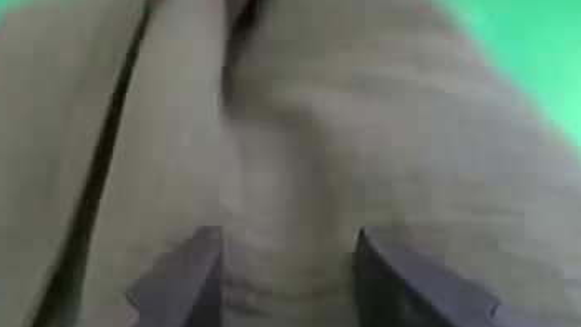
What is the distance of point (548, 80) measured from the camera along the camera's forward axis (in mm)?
276

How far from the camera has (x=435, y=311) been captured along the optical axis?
7.3 cm

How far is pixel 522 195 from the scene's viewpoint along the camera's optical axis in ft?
0.407

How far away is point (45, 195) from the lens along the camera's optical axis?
5.68 inches

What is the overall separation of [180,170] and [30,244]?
48 millimetres

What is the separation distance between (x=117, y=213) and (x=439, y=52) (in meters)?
0.104

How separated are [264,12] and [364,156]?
0.294 ft

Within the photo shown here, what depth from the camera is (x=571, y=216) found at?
0.123m

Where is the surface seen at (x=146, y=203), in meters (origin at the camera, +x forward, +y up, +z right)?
(0.123, -0.009, -0.034)

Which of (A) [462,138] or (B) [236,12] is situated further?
(B) [236,12]

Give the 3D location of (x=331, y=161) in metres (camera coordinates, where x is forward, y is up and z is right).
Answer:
(0.130, 0.000, 0.009)

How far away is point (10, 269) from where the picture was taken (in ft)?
0.438

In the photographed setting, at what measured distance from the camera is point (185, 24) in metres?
0.171

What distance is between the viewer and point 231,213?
12.2 centimetres

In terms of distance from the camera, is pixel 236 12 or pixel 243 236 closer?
pixel 243 236

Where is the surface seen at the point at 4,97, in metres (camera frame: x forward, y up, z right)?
(0.160, 0.021, -0.091)

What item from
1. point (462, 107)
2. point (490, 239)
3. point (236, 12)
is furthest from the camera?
point (236, 12)

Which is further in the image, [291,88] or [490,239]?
[291,88]

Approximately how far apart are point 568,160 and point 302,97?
6.7 cm

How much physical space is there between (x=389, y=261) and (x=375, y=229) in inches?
0.75

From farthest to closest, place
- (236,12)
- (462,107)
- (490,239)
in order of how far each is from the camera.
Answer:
(236,12) → (462,107) → (490,239)

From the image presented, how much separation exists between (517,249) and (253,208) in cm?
5.5

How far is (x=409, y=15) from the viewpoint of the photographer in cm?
17.9
